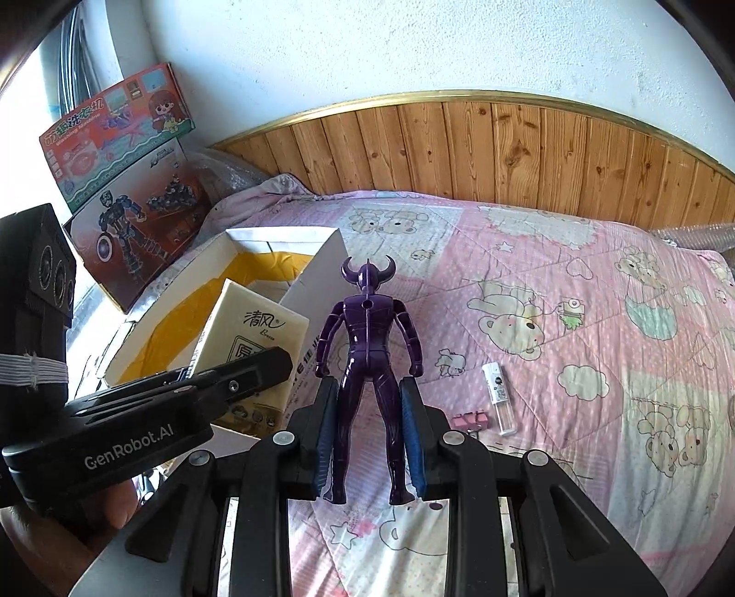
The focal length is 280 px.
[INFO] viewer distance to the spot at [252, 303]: 147 mm
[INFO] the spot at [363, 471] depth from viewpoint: 241 mm
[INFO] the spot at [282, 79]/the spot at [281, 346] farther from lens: the spot at [282, 79]
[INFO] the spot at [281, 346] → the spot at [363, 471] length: 165 mm
